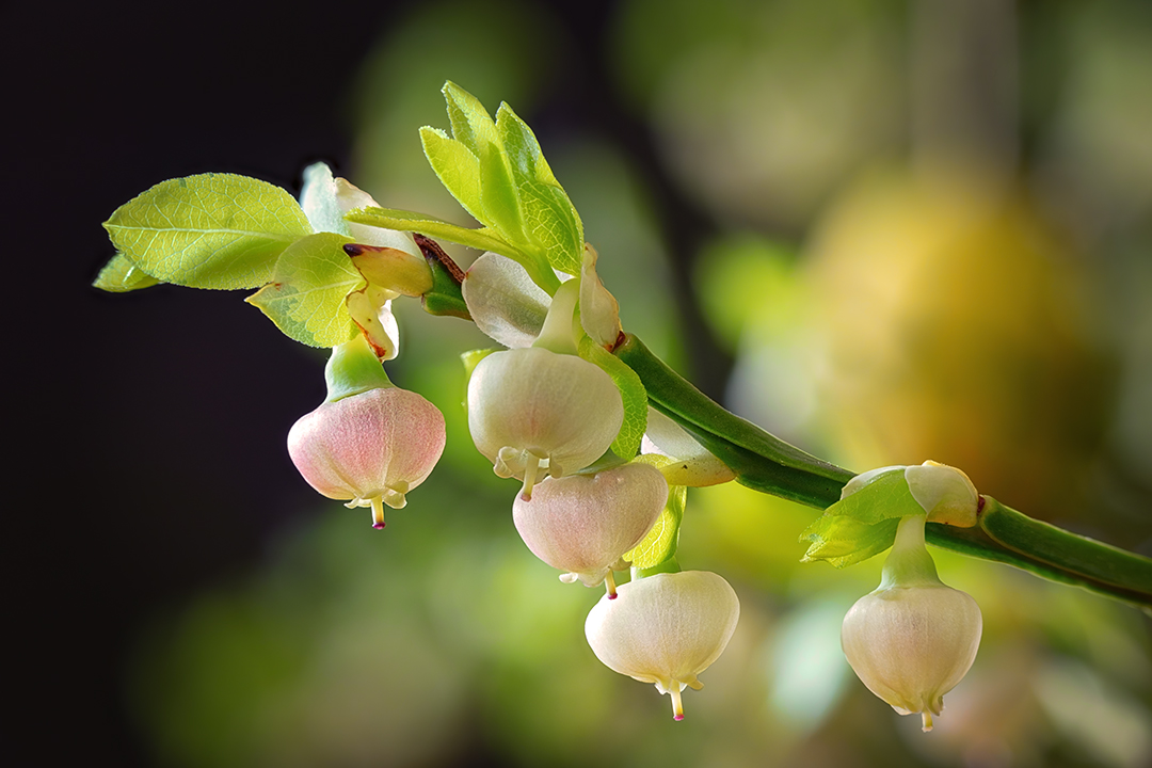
Q1. Can you tell how far the green leaf @ column 207, row 229 is from the camera? Give it in centimeters. Roughly is fine. Write numbers in words.
A1. Six centimetres.

Q2. Checking: how far is the flower cluster @ column 585, row 476 from the leaf cluster @ column 494, row 192? Give it in centimeters. Roughly is fine. Write numbers in words.
A2. One centimetre.

Q3. The flower cluster @ column 585, row 476 is how far from the camera? Give it in centimeters. Roughly is fine. Write numbers in words.
A3. Five centimetres.

Q4. What distance separates the flower bud @ column 911, row 630 from the camera? Give it in centimeters. Roughly is fine. Write numbers in words.
A4. Six centimetres.

Q5. Now find how far the green leaf @ column 207, row 229 is from the flower bud @ column 911, row 630. Give it in centimeters. Roughly is fine. Write numbers in words.
A5. Three centimetres.

Q6. how about the leaf cluster @ column 494, row 192, is it farther than 9 centimetres from the camera
A6. No.

